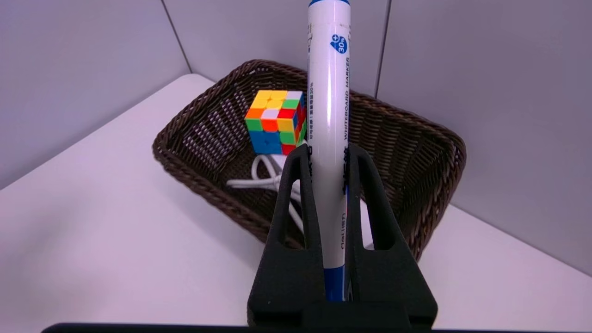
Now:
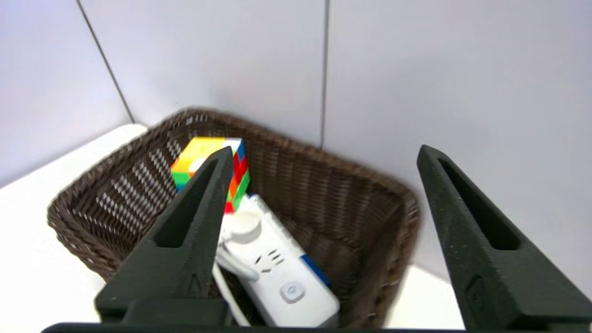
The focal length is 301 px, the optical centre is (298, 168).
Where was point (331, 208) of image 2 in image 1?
[381, 151]
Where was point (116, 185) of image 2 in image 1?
[197, 129]
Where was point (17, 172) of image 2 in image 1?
[105, 118]
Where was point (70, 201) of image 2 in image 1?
[167, 142]
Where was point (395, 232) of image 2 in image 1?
[441, 171]
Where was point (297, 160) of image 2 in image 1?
[353, 107]
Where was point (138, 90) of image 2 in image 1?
[198, 42]
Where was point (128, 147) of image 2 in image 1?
[204, 96]
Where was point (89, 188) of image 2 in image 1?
[178, 131]
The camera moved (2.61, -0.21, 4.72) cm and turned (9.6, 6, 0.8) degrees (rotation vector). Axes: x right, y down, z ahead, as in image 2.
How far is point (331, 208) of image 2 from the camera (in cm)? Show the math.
Same point in image 1: (381, 151)
Lens distortion: small
Without the rotation = (381, 151) rotated by (-9.6, -6, -0.8) degrees = (348, 201)
Parallax in x = 348 - 331 = 17 px
Pixels from centre = 348 - 298 = 50 px
Depth = (focal length * move right - pixels from centre * move ahead) / parallax = (301 * 2.61 - 50 * 4.72) / 17 = (785.61 - 236) / 17 = 549.61 / 17 = 32.3 cm
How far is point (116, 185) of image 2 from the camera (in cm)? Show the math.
Same point in image 1: (197, 129)
Lens distortion: small
Without the rotation = (197, 129) rotated by (-9.6, -6, -0.8) degrees = (161, 181)
Parallax in x = 161 - 116 = 45 px
Pixels from centre = 161 - 298 = -137 px
Depth = (focal length * move right - pixels from centre * move ahead) / parallax = (301 * 2.61 - (-137) * 4.72) / 45 = (785.61 - (-646.64)) / 45 = 1432.25 / 45 = 31.8 cm
